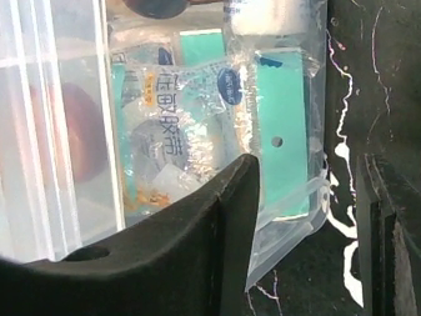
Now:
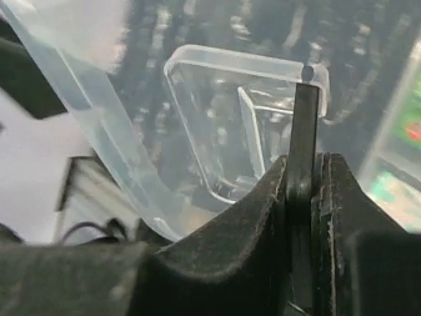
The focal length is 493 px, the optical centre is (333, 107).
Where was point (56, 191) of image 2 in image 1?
out of view
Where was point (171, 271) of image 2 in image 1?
on the gripper
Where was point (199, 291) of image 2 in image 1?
on the gripper
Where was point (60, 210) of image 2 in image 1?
out of view
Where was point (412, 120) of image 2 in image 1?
out of view
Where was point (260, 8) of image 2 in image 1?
out of view
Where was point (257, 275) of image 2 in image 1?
on the gripper
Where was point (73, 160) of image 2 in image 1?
out of view
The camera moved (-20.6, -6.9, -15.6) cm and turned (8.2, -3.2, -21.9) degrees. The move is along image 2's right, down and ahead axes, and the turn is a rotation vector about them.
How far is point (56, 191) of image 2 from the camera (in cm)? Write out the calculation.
Match in image 1: out of view, so can't triangulate
Depth ~ 80.3 cm
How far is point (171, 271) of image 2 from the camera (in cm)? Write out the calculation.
Match in image 1: it moves with the camera, so can't triangulate
Depth ~ 4.0 cm
